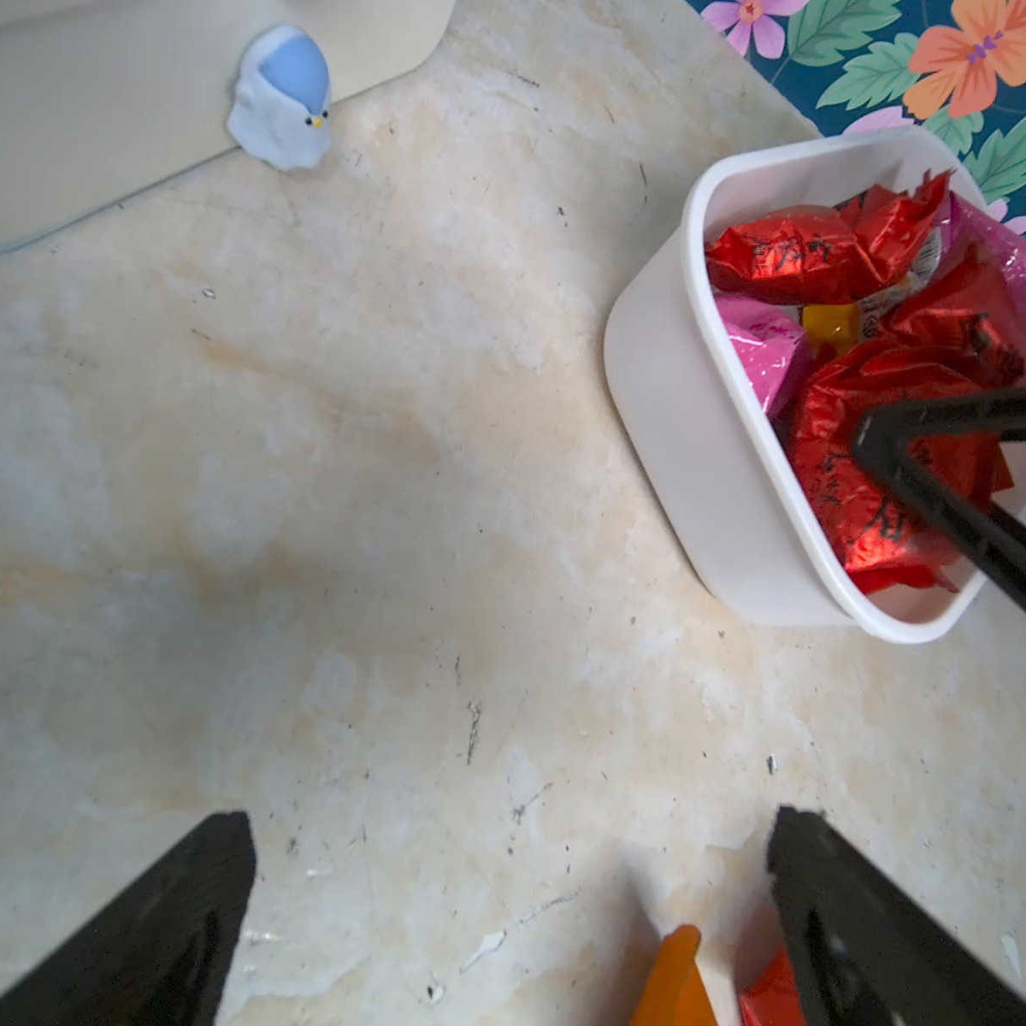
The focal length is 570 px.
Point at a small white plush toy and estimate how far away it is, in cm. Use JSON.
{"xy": [285, 91], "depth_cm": 15.1}
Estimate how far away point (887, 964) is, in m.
0.067
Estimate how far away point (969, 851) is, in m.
0.277
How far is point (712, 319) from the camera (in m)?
0.168
